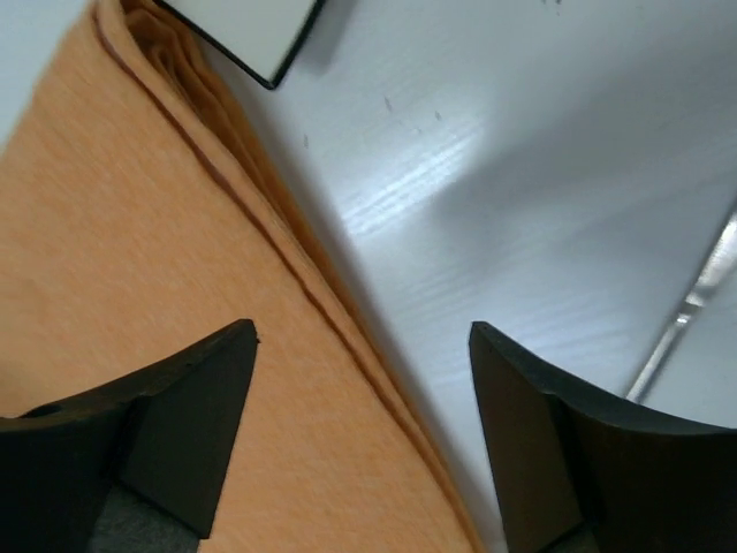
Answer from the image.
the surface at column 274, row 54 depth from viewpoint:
0.192m
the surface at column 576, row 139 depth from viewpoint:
0.170m
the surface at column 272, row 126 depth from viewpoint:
0.223m
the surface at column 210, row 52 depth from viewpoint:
0.220m
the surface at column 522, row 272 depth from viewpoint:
0.197m
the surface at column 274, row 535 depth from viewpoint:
0.333m
